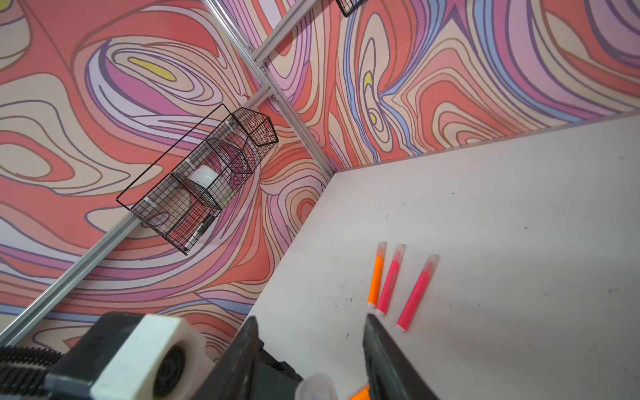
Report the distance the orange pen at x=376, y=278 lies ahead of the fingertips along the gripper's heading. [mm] Close to 270 mm.
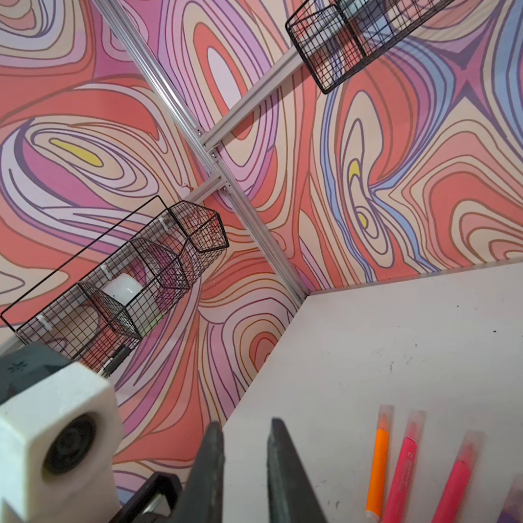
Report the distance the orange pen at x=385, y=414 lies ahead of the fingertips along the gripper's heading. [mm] Close to 252 mm.
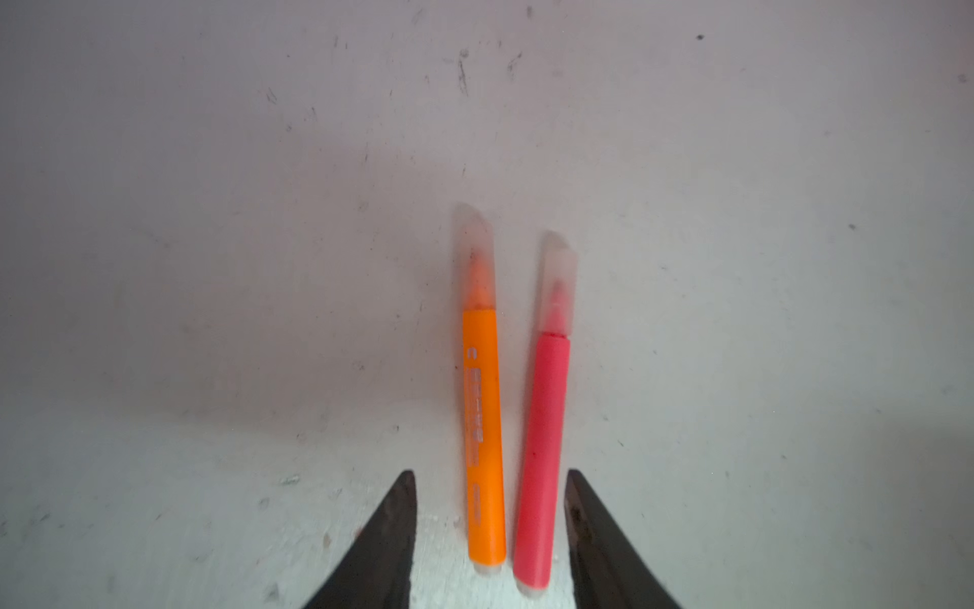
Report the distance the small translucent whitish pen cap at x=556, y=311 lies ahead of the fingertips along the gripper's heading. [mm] Close to 75 mm.
